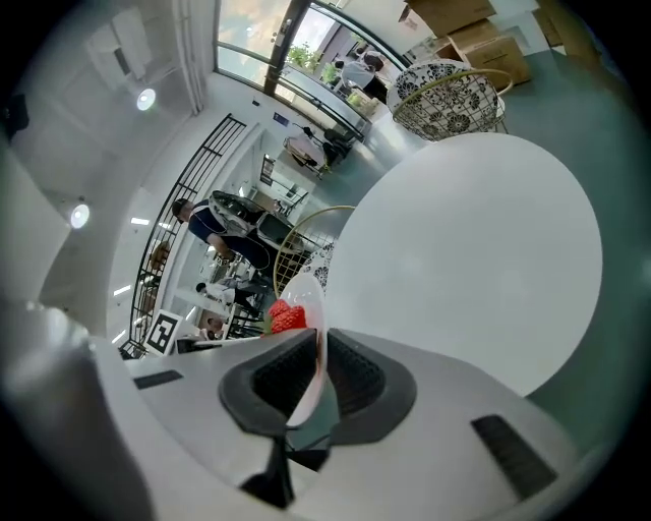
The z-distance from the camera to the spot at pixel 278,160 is 4.14m.
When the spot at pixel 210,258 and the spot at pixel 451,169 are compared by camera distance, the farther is the spot at pixel 210,258.
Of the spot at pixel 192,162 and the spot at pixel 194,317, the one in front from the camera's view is the spot at pixel 192,162.
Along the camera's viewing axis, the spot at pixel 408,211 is 0.27m out.
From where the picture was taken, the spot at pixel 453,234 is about 0.18m away.
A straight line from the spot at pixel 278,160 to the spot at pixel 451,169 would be 5.07m long.
